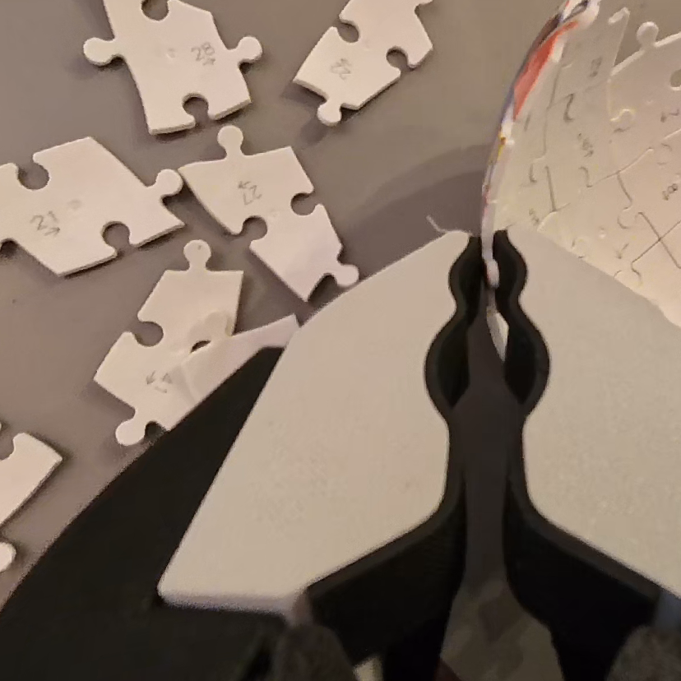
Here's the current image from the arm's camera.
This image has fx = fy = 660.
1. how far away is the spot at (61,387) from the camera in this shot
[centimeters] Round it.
It's roughly 16 cm from the lens.
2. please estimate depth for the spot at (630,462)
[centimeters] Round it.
Somewhere near 7 cm.
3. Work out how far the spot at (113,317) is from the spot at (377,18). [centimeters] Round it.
Estimated: 10 cm.
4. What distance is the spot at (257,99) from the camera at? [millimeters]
Depth: 165 mm.
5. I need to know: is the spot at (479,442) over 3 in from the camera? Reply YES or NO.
YES
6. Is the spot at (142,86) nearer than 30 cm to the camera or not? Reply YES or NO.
YES
